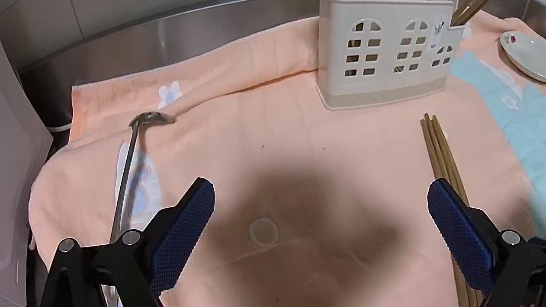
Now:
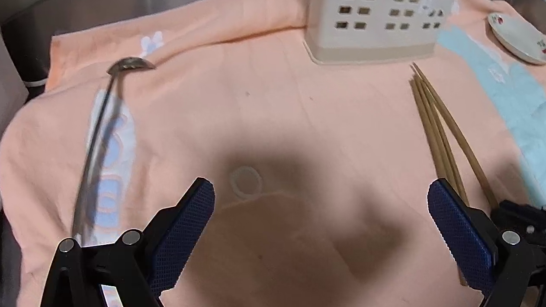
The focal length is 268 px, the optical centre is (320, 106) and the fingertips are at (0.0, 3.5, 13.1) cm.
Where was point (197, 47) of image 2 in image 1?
[212, 98]
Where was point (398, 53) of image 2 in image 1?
[409, 92]
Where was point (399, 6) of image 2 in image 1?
[407, 49]
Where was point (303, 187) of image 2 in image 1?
[316, 234]
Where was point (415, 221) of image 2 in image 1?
[419, 263]
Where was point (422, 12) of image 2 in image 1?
[430, 51]
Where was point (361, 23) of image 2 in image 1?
[370, 68]
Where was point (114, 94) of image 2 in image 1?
[137, 147]
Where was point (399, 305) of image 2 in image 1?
out of view
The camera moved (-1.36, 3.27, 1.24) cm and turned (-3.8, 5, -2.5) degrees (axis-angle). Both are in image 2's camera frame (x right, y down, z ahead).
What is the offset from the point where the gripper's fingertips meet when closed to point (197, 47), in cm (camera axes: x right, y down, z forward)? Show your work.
Same point in image 1: (212, 98)
Lens distortion: too large to triangulate
Depth by eye: about 29.3 cm
Right of the camera: about -14.9 cm
Down from the camera: about -7.1 cm
From the fingertips = (right, down, depth) - fingertips = (-14.9, -7.1, 29.3) - (0.0, 3.5, 13.1) = (-14.9, -10.6, 16.2) cm
Between the fingers? no
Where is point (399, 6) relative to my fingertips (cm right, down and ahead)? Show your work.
Same point in image 1: (407, 49)
Lens distortion: too large to triangulate
Depth by eye: about 28.3 cm
Right of the camera: about 9.1 cm
Down from the camera: about -11.5 cm
From the fingertips = (right, down, depth) - fingertips = (9.1, -11.5, 28.3) - (0.0, 3.5, 13.1) = (9.1, -15.0, 15.2) cm
Between the fingers? no
